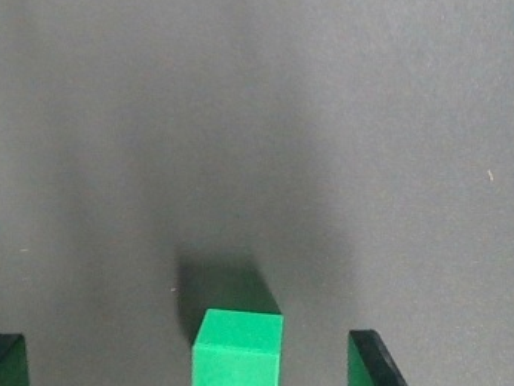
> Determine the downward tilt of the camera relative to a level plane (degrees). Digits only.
75
